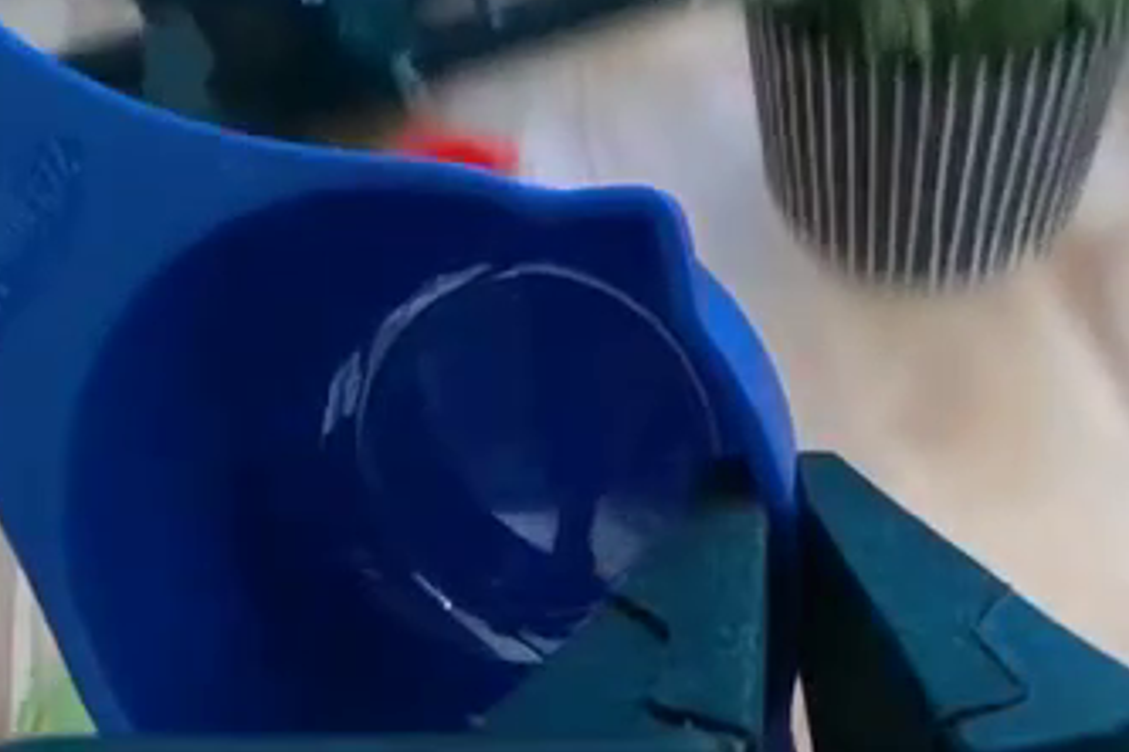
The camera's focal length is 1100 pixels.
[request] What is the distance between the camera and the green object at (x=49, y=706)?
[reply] Approximately 37.5 cm
